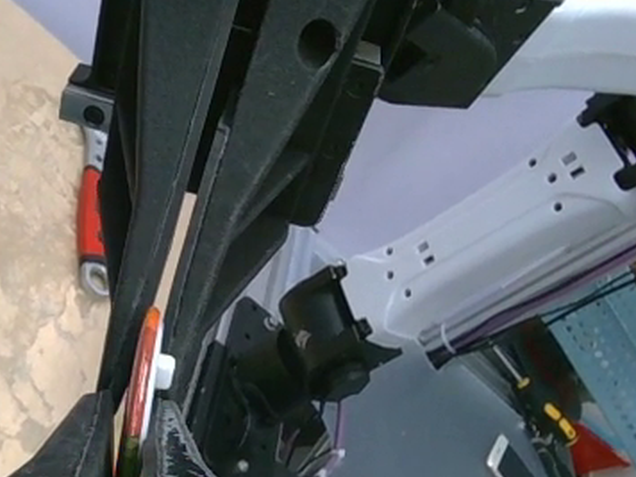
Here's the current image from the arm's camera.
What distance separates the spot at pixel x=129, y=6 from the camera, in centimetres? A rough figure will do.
18
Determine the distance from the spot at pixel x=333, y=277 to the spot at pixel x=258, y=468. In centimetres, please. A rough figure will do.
17
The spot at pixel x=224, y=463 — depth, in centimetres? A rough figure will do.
59
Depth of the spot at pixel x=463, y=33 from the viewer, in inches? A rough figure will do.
11
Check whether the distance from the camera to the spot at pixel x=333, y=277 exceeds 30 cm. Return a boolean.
true
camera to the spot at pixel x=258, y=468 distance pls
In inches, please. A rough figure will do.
24
